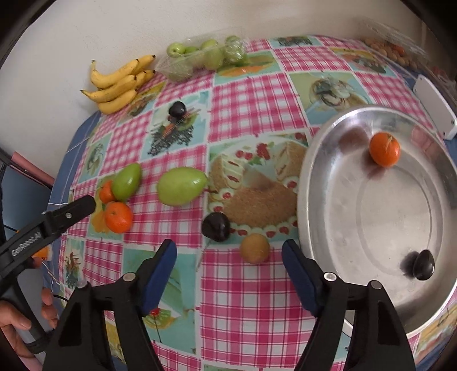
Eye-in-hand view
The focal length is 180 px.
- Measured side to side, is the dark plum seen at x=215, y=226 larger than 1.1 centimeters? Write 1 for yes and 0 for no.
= 1
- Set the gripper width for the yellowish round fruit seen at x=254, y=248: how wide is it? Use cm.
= 2.5
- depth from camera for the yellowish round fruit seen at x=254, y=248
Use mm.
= 133
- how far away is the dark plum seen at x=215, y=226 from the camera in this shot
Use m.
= 0.152
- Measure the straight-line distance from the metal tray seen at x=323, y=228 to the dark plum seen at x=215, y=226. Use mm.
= 95
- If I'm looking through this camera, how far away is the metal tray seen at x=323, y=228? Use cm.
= 13.3
